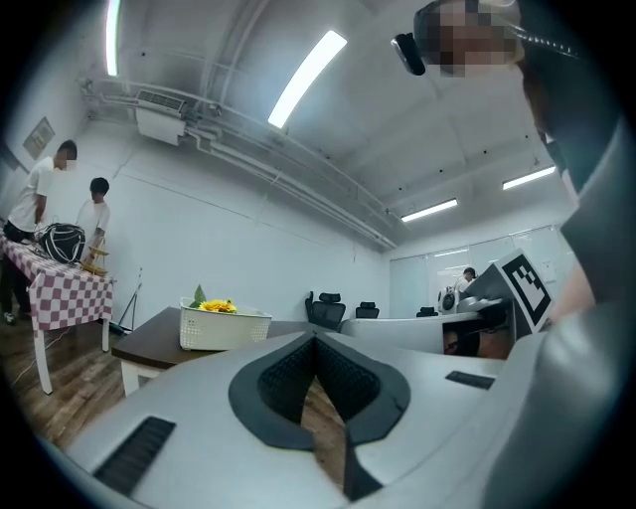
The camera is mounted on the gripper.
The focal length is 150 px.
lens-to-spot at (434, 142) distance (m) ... 1.89
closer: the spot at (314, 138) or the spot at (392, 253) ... spot at (314, 138)
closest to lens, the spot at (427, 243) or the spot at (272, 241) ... spot at (272, 241)
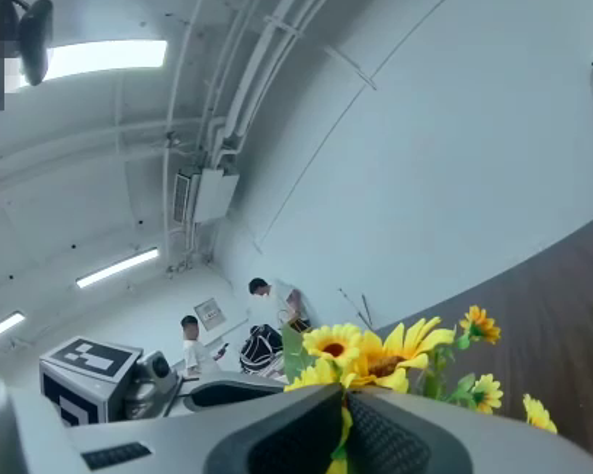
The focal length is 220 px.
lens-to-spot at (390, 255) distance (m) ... 1.76
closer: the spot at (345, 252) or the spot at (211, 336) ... spot at (345, 252)
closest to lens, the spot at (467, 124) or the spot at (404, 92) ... spot at (467, 124)
